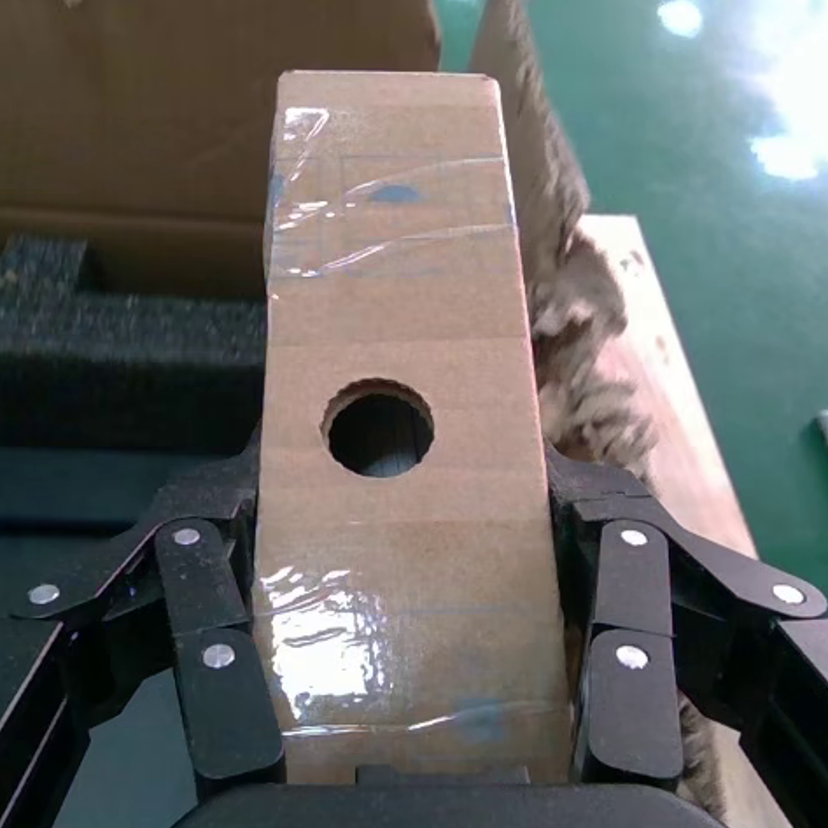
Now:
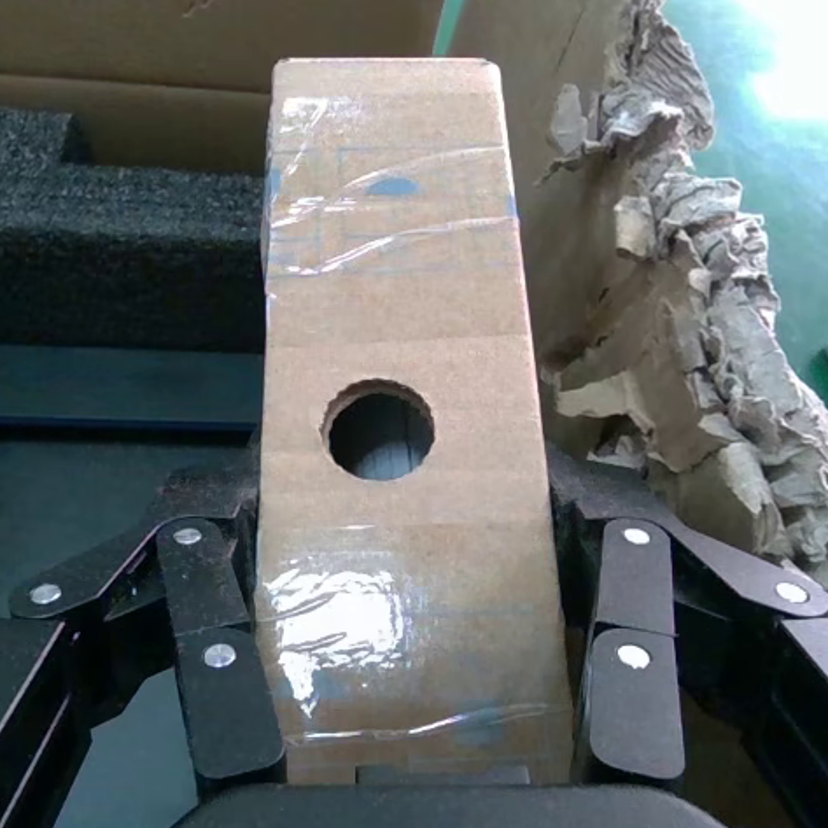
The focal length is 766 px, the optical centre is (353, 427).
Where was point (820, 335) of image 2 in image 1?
[811, 405]
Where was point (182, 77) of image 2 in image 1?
[187, 212]
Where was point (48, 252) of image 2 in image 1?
[62, 373]
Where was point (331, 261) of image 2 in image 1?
moved
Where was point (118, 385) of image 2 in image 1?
[122, 486]
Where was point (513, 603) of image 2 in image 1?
moved
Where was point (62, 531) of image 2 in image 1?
hidden
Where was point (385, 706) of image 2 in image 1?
moved
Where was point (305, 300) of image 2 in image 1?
moved
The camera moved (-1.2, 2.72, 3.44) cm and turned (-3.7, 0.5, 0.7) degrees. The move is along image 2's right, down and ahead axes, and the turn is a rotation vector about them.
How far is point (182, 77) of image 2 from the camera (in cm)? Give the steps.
Same point in image 1: (187, 212)
Lens distortion: small
With the camera's turn undone = (187, 212) rotated by (3.7, -0.5, -0.7) degrees = (174, 159)
Shift in y = 159 - 77 = 82 px
Pixels from centre = 159 - 427 = -268 px
Depth = (focal length · move down - pixels from centre · move ahead) / shift = (766 · 2.72 - (-268) · 3.44) / 82 = (2083.52 - (-921.92)) / 82 = 3005.44 / 82 = 36.7 cm
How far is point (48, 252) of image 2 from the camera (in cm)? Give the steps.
Same point in image 1: (62, 373)
Lens distortion: small
With the camera's turn undone = (62, 373) rotated by (3.7, -0.5, -0.7) degrees = (51, 326)
Shift in y = 326 - 252 = 74 px
Pixels from centre = 326 - 427 = -101 px
Depth = (focal length · move down - pixels from centre · move ahead) / shift = (766 · 2.72 - (-101) · 3.44) / 74 = (2083.52 - (-347.44)) / 74 = 2430.96 / 74 = 32.9 cm
